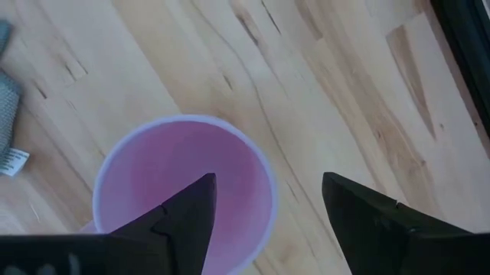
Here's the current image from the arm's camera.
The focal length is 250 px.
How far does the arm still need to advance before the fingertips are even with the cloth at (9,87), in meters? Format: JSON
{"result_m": 0.084}
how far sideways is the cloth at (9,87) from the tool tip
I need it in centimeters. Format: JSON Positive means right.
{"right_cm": -18.2}
